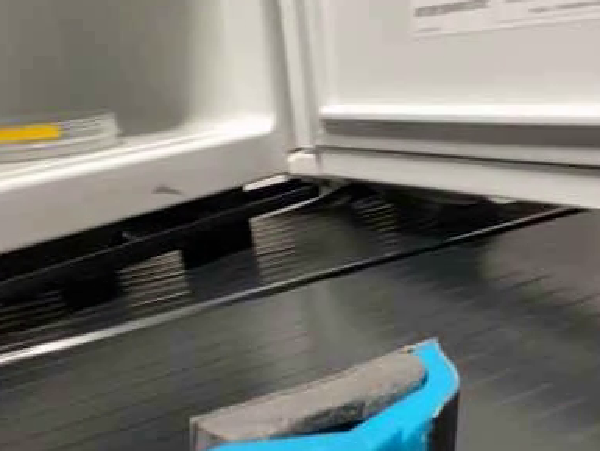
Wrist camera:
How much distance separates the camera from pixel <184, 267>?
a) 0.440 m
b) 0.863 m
a) 0.440 m

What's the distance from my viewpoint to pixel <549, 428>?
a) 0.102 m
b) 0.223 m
b) 0.223 m

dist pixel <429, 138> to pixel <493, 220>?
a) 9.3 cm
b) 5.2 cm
a) 9.3 cm

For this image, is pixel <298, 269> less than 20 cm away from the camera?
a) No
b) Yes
a) No

